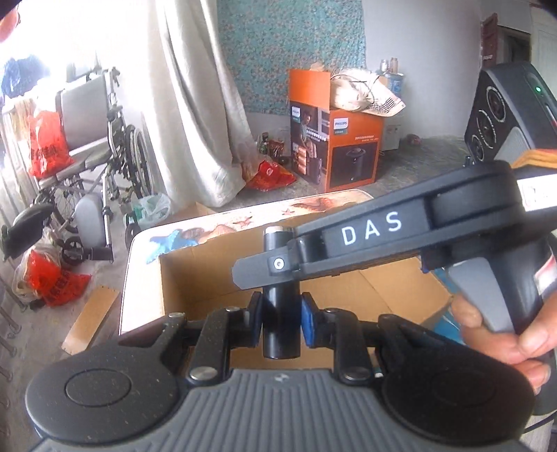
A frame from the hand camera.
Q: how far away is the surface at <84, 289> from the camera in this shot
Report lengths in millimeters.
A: 996
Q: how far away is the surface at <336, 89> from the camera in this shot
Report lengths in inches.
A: 47.6
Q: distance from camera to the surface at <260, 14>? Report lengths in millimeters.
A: 1360
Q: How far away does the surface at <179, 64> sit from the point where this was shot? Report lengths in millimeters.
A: 887
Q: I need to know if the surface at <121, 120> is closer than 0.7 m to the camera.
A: Nope.
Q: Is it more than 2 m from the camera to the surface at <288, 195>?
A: Nope.
